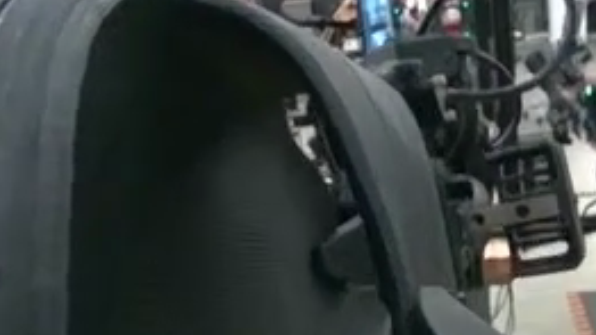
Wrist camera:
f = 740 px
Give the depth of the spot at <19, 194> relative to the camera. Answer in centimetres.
9.1

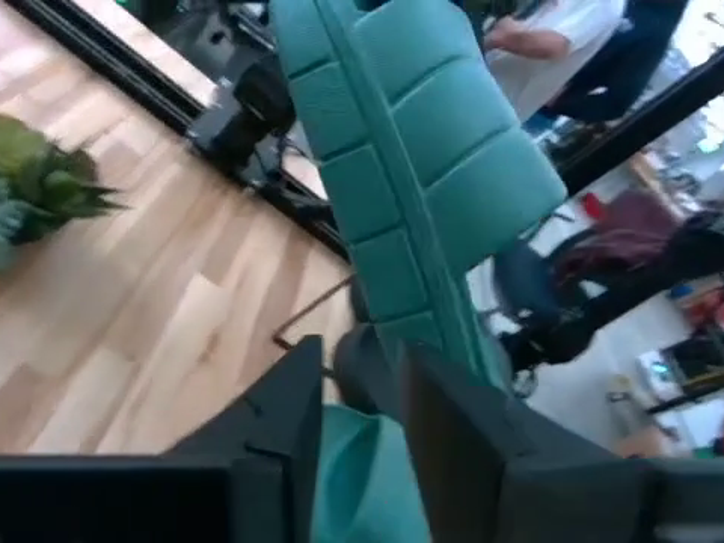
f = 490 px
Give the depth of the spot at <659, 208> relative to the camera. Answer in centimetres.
224.3

